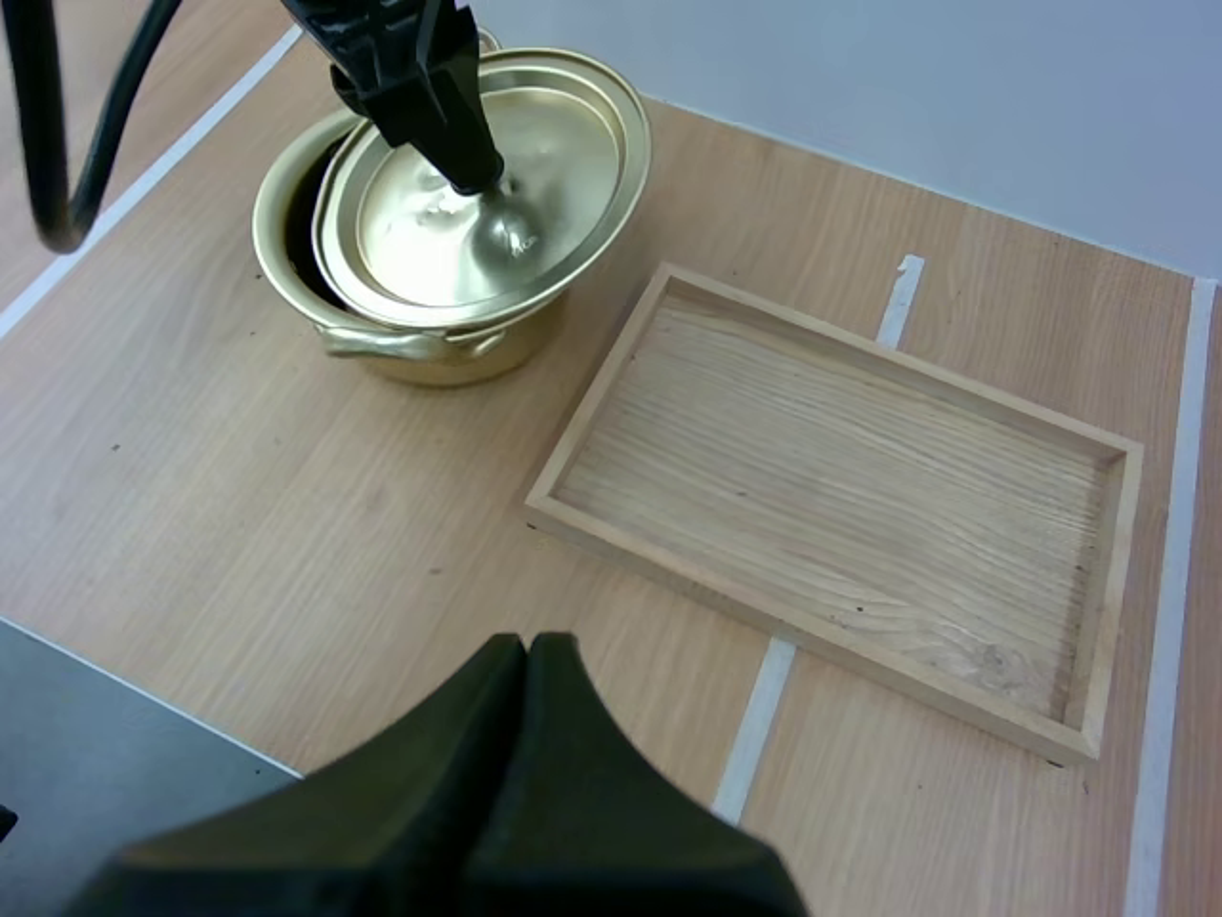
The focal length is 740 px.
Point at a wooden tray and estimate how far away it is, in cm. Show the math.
Location: (841, 497)
Edge pixels: (596, 375), (1117, 612)
Size in the image = sqrt((1117 - 596)^2 + (612 - 375)^2) = 572 px
Actual size: about 26.0 cm
Distance from the camera = focal length * actual size / size in the image = 740 * 26.0 / 572 = 33.6 cm
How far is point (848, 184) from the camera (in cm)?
46.4
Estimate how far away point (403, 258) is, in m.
0.335
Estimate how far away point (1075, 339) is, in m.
0.416
